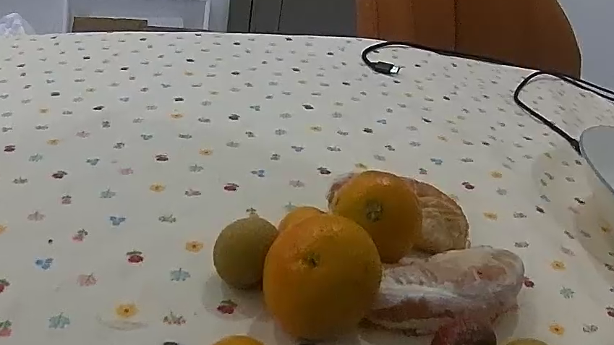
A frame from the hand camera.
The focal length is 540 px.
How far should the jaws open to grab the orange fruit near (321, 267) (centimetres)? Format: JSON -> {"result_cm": 4.0}
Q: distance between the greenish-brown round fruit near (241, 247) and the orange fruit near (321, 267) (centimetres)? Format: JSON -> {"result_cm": 3.9}
